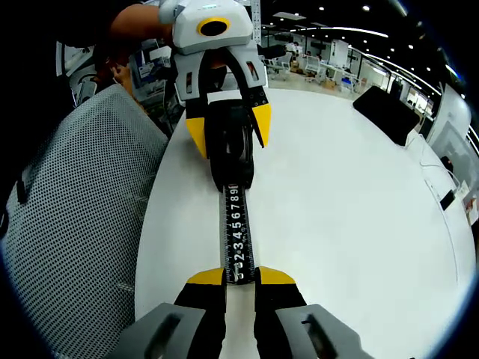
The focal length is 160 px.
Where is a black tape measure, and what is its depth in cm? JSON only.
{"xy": [238, 248], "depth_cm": 12.5}
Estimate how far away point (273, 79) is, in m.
2.551
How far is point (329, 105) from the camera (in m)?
0.383
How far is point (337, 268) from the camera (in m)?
0.118
